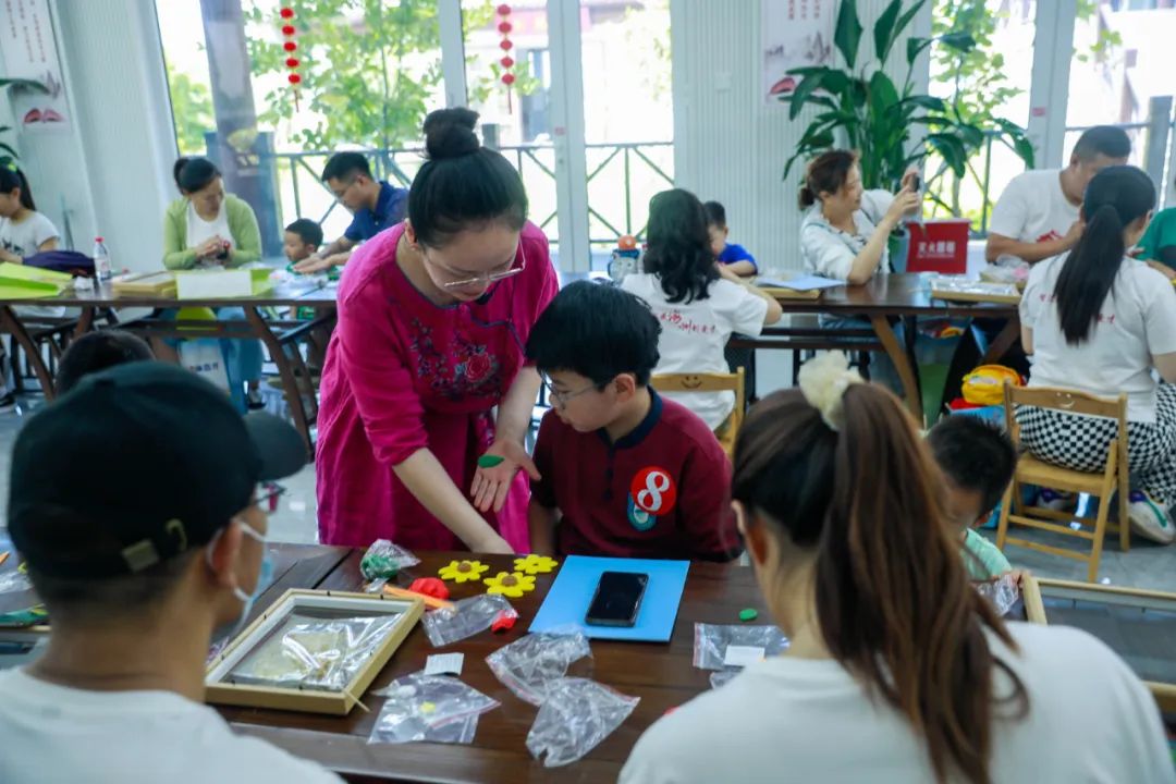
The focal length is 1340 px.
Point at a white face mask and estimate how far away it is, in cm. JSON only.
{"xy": [261, 573], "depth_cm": 136.4}
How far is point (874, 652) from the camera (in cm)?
121.6
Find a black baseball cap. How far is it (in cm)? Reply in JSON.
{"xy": [137, 470], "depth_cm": 117.6}
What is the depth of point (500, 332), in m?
2.09
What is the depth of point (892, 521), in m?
1.22
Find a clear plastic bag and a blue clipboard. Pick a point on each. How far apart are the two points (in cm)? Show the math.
Clear plastic bag: pixel (314, 652), depth ≈ 167.2 cm
Blue clipboard: pixel (585, 589), depth ≈ 179.1 cm
Gap in the image plane ≈ 34.2 cm
Depth gap = 179.1 - 167.2 = 11.9 cm
Total distance = sqrt(gap in the image plane^2 + depth gap^2) = sqrt(34.2^2 + 11.9^2) = 36.2 cm
